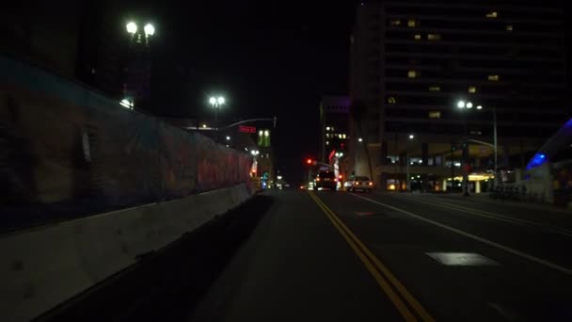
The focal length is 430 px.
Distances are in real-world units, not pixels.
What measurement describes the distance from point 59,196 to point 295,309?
353 centimetres

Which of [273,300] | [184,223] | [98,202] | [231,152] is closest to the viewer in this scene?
[273,300]

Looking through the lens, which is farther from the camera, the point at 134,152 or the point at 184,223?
the point at 184,223

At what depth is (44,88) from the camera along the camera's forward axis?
18.2 ft

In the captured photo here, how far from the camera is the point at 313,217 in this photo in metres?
15.8

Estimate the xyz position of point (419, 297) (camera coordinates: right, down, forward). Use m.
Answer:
(1.71, 1.74, 5.55)

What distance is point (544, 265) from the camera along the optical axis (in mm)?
7613

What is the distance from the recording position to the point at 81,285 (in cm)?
559

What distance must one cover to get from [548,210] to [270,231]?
19.2 metres

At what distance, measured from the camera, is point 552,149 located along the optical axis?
39.9 meters

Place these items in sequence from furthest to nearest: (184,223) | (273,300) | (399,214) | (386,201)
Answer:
(386,201)
(399,214)
(184,223)
(273,300)

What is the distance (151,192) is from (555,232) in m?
11.5

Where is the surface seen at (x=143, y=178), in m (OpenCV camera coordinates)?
(-2.85, 0.35, 8.67)

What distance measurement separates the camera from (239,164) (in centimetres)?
2358

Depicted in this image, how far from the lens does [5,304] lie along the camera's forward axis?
419cm

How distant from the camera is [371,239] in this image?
34.0 feet

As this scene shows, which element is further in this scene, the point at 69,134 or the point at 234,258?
the point at 234,258

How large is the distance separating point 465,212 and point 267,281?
1591cm

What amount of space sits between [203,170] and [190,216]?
2927 mm

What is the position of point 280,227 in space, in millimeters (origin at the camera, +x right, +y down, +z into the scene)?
(-149, 1911, 12492)

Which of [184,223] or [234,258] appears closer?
[234,258]

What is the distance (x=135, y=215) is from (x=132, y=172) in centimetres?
92

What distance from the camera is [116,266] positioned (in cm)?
666
